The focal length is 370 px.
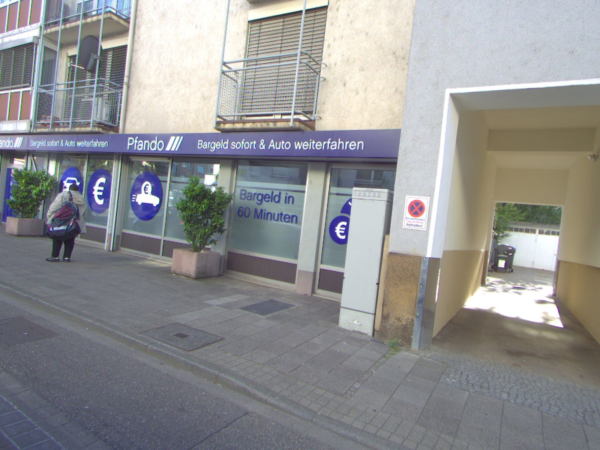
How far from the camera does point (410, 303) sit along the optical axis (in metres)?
4.49

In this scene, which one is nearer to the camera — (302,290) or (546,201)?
(302,290)

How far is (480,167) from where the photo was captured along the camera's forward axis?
8.09m

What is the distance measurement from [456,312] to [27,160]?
1372cm

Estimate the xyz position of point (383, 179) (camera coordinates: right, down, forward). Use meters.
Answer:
(1.93, -1.01, 8.49)

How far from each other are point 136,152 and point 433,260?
7.34 m

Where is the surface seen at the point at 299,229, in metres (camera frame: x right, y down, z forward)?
(0.00, 0.08, 7.22)

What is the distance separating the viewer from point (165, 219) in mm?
9103

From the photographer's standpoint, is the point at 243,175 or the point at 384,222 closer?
the point at 384,222

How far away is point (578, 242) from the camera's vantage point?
883cm

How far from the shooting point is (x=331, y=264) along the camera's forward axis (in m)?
6.84

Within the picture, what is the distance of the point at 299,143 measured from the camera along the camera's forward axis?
6616 mm

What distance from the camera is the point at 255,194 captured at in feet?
27.7

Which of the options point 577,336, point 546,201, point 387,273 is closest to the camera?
point 387,273

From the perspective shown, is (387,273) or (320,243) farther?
(320,243)

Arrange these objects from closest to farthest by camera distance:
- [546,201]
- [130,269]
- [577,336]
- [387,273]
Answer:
[387,273]
[577,336]
[130,269]
[546,201]

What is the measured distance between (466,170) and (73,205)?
7601 mm

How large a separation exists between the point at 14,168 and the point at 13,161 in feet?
9.64

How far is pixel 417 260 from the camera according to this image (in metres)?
4.48

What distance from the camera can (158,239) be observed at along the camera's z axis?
362 inches

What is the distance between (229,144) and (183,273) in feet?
8.51

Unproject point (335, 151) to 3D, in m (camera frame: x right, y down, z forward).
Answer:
(0.61, -1.18, 6.22)

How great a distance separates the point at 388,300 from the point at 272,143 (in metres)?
3.67
